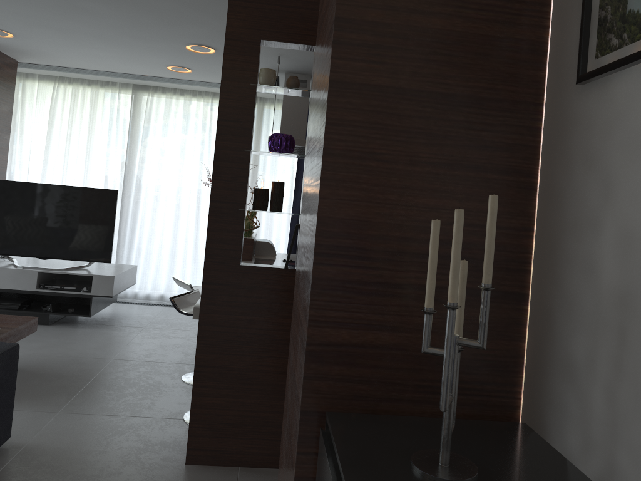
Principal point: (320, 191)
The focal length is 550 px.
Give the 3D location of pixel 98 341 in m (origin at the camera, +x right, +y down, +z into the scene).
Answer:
(-1.88, 1.27, 4.68)

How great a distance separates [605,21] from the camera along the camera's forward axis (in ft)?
3.02

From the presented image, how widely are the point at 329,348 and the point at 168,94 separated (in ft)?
19.8

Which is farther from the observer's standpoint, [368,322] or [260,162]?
[260,162]

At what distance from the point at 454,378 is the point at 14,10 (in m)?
4.42

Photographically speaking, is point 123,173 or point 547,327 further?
point 123,173

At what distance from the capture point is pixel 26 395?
3.36 metres

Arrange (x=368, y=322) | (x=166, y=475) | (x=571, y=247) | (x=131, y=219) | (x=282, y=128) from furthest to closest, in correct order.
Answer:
1. (x=131, y=219)
2. (x=282, y=128)
3. (x=166, y=475)
4. (x=368, y=322)
5. (x=571, y=247)

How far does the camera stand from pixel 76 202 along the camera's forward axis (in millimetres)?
5242

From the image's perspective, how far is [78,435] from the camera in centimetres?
288

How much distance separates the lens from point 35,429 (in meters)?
2.91

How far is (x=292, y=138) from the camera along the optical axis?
2755 millimetres

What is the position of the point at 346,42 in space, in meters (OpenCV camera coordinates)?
(0.05, -0.29, 1.07)

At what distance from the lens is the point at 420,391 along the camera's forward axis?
1.07 m

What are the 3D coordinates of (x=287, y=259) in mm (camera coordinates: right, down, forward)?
(-161, 335, 2704)

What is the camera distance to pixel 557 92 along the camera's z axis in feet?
3.48

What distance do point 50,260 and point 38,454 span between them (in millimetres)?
3453

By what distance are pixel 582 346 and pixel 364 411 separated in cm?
41

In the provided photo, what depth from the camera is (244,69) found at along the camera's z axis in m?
2.74

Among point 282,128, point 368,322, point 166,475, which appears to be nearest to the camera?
point 368,322

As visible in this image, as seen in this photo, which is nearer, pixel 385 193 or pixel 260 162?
pixel 385 193

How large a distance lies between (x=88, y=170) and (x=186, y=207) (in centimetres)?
122

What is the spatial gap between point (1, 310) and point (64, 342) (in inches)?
34.8
